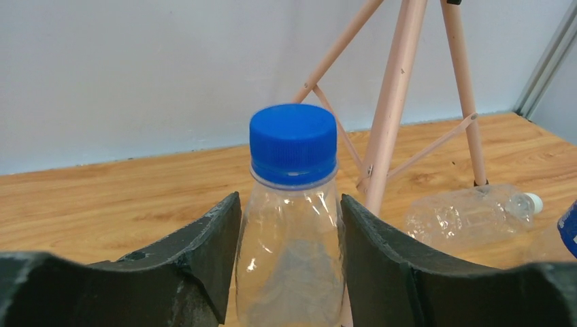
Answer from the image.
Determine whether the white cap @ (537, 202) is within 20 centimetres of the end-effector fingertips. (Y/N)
N
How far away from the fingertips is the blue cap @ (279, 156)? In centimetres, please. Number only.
4.6
